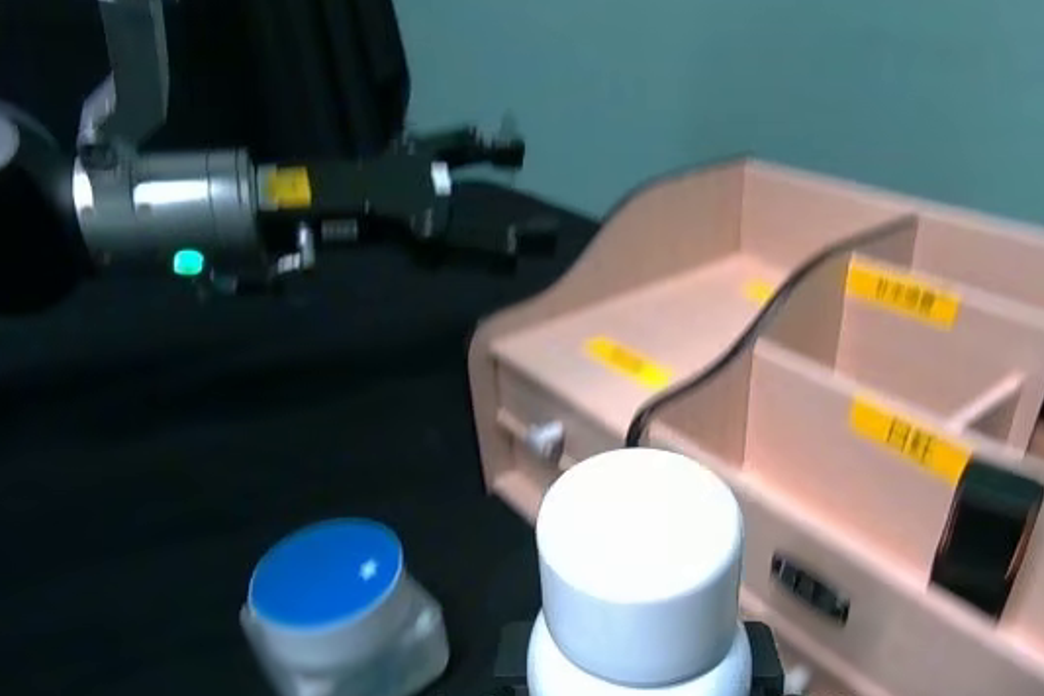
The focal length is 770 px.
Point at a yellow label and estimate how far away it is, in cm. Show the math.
Position in the image: (907, 295)
Endpoints: (848, 276), (956, 312)
Apparent size = sqrt((956 - 848)^2 + (312 - 276)^2) = 114 px
Real size: about 4.8 cm
Depth = focal length * real size / apparent size = 770 * 4.8 / 114 = 32.4 cm
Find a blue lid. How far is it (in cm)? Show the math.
Position in the image: (333, 569)
Endpoints: (249, 599), (399, 549)
Apparent size = sqrt((399 - 249)^2 + (599 - 549)^2) = 158 px
Real size: about 5.4 cm
Depth = focal length * real size / apparent size = 770 * 5.4 / 158 = 26.3 cm
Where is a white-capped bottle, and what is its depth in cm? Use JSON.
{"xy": [637, 653], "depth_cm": 11.8}
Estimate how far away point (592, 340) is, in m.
0.36
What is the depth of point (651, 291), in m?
0.41
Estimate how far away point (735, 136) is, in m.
0.60
